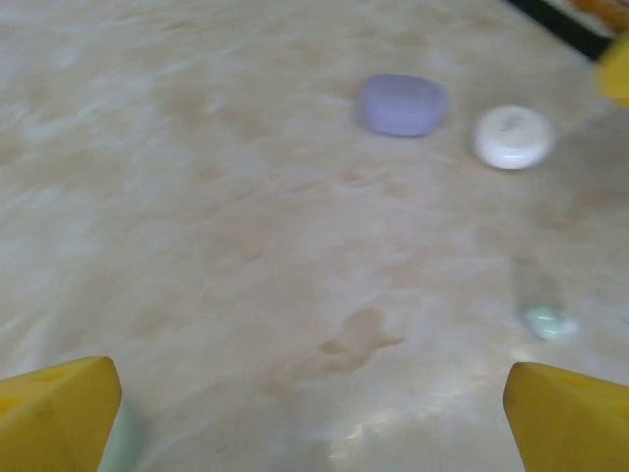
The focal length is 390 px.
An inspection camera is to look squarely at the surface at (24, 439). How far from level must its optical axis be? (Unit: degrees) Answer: 0
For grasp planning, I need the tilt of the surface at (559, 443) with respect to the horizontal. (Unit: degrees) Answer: 84
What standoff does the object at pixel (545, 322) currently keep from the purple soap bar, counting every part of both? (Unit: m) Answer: 0.133
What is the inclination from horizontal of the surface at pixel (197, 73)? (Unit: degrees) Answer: 0
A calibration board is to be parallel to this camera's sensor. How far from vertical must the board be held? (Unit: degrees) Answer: 60
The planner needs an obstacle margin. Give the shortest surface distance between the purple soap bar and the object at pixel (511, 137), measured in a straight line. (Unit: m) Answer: 0.023
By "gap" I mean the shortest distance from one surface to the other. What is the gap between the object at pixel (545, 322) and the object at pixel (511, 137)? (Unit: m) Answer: 0.088
